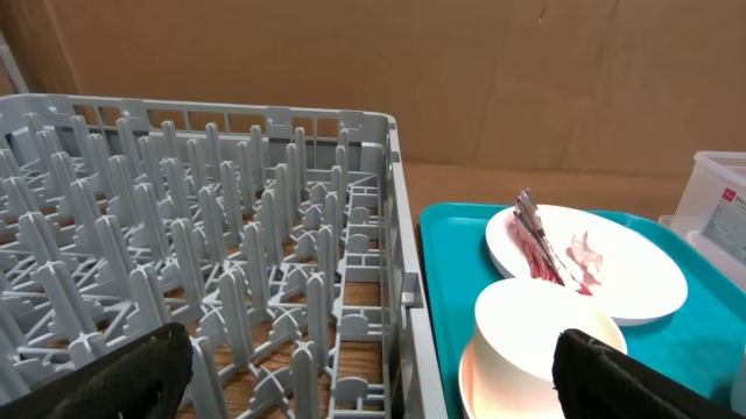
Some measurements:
> The teal tray at 688,345 is the destination. Which way should the grey dish rack at 184,205 be pushed: left or right?
right
> Along the horizontal axis, is the white plate at 641,291 to the left of the gripper? Write 1 for yes and 0 for no.
0
> The grey dish rack at 184,205 is the goal: which vertical direction on screen gets the white plate at 641,291 there?
up
